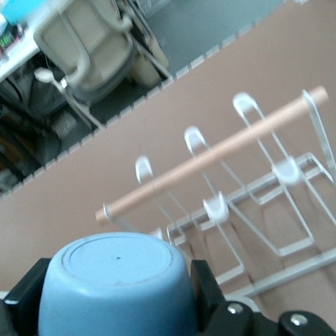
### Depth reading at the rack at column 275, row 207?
Roughly 0.441 m.

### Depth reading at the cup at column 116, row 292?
Roughly 0.106 m.

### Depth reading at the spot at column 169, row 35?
Roughly 2.498 m.

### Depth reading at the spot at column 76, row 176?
Roughly 0.713 m.

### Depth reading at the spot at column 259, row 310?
Roughly 0.364 m.

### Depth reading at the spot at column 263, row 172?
Roughly 0.478 m.

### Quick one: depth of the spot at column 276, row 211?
Roughly 0.438 m.

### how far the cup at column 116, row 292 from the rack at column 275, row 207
~0.370 m

